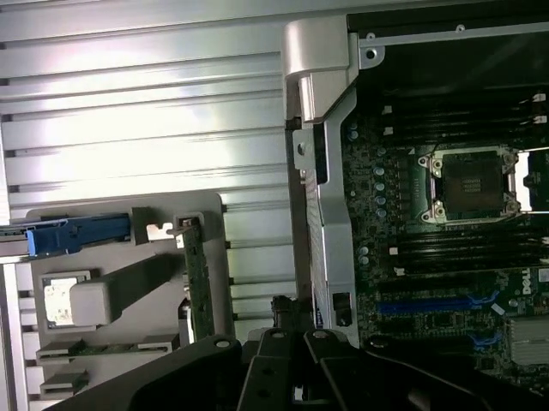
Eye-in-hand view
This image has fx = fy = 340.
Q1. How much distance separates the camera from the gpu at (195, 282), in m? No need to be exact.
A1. Roughly 0.29 metres from the viewpoint.

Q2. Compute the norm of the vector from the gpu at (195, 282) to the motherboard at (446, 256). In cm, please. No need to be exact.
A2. Approximately 24 centimetres.

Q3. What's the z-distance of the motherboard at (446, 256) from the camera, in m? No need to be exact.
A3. The depth is 0.33 metres.

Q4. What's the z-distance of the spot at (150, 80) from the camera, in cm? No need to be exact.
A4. Its depth is about 36 centimetres.

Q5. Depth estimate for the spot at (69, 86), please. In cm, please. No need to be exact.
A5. About 37 centimetres from the camera.

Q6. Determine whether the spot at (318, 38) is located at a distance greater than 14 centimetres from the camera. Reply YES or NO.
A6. YES

